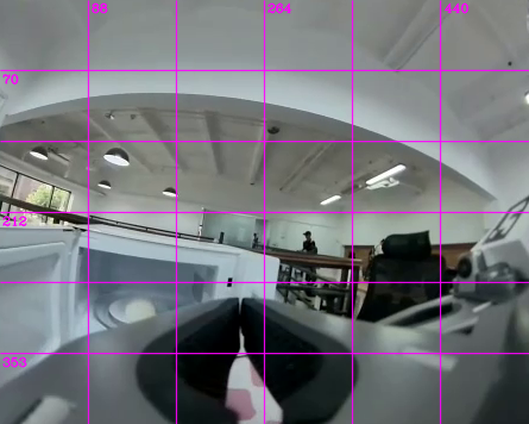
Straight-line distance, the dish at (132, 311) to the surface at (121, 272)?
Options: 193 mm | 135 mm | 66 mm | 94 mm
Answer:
193 mm
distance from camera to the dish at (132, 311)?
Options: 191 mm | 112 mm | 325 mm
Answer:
325 mm
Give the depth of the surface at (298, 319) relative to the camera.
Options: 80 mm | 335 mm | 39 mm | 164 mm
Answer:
80 mm
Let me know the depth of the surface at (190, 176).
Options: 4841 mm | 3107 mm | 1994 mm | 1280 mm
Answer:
4841 mm
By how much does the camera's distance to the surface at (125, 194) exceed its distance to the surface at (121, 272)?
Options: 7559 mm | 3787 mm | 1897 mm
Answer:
3787 mm
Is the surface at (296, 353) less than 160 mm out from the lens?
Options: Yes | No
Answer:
Yes
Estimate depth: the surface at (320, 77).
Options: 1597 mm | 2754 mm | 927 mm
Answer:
1597 mm
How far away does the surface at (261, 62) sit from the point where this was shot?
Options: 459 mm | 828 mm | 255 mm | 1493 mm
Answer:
1493 mm
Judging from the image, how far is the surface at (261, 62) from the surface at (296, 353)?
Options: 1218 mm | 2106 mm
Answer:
2106 mm
